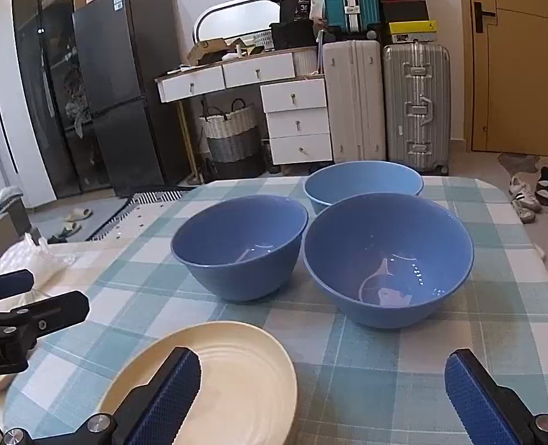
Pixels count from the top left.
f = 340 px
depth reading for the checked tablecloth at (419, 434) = 0.23 m
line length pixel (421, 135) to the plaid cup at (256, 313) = Not in frame
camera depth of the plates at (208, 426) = 0.27 m
